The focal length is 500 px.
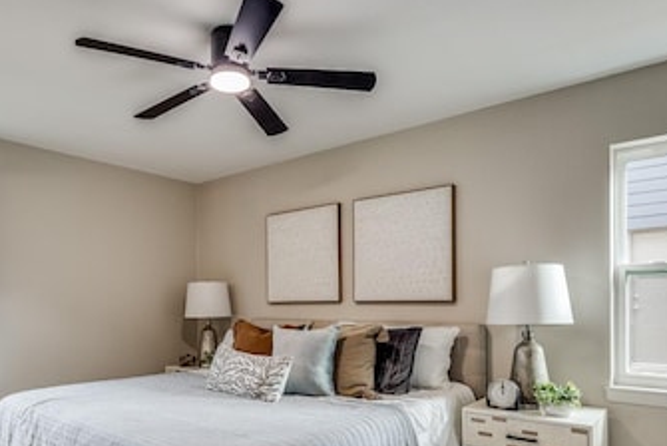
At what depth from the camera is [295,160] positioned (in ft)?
14.1

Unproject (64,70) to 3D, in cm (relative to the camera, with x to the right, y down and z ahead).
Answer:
(-142, -77, 266)

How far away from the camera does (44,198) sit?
376cm

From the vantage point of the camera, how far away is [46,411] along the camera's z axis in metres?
2.22

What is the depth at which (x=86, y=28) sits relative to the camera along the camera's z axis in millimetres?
2288

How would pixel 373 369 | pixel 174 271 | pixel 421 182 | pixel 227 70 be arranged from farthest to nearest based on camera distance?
1. pixel 174 271
2. pixel 421 182
3. pixel 373 369
4. pixel 227 70

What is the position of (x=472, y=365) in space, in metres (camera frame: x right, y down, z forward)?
(0.86, 0.92, 3.17)

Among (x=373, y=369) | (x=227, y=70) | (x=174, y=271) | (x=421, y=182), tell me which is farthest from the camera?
(x=174, y=271)

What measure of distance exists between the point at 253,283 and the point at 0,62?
2.52 m

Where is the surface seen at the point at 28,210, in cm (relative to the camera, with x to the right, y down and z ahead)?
(-231, -8, 364)

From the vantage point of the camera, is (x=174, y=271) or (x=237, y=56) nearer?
(x=237, y=56)

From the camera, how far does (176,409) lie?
2320mm

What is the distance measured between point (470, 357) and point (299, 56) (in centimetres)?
203

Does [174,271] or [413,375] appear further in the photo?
[174,271]

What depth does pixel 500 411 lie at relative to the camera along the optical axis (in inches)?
104

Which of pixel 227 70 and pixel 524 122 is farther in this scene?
pixel 524 122

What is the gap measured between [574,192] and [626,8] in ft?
3.17

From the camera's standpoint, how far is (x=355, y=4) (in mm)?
2246

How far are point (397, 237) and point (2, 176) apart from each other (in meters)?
2.89

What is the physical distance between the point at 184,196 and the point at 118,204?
0.75 m

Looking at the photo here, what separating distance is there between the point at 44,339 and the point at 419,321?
2820 millimetres

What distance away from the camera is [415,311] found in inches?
139

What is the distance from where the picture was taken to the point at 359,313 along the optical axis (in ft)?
12.4
